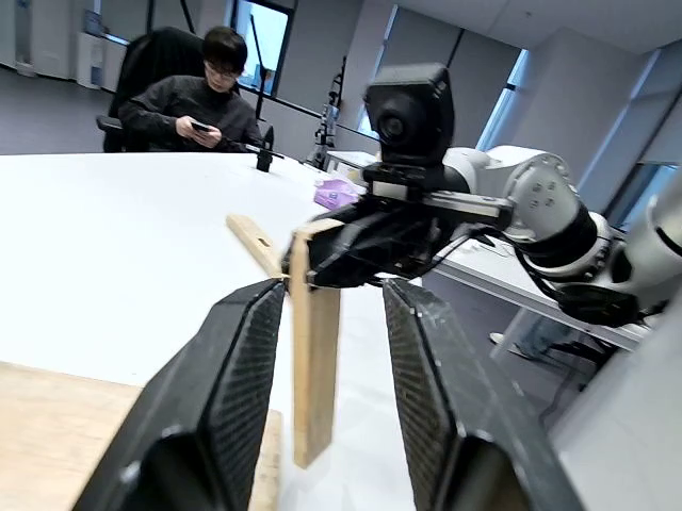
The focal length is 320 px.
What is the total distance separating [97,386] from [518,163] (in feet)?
1.097

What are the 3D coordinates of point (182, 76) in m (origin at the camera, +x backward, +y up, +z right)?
(-1.445, 0.873, -0.701)

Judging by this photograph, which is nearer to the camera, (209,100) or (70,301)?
(70,301)

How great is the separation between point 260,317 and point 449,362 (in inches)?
1.72

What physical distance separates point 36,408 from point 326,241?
0.183 m

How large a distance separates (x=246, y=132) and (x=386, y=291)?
1.738m

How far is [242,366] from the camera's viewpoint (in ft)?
0.215

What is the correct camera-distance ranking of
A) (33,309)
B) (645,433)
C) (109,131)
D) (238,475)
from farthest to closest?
(109,131) > (33,309) > (645,433) > (238,475)

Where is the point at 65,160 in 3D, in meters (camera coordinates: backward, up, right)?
(-0.544, 0.188, -0.463)

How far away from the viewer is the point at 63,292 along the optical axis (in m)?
0.289

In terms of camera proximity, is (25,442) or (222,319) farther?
(25,442)

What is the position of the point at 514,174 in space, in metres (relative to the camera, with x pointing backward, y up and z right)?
(-0.260, 0.079, 0.140)

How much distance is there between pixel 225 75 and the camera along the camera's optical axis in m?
1.400

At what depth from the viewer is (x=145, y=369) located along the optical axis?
0.818ft

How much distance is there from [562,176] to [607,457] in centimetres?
23.0

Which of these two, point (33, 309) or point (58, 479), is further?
point (33, 309)

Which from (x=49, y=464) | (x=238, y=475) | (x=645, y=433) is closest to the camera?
(x=238, y=475)

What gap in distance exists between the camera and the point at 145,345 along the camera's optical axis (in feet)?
0.887

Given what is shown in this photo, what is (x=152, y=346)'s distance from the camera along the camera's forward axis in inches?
10.71

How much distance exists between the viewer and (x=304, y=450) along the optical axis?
17.0cm

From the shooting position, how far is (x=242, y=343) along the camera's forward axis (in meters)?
0.067

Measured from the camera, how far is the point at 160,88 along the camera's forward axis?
55.19 inches

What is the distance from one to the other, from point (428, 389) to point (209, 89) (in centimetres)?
176.0
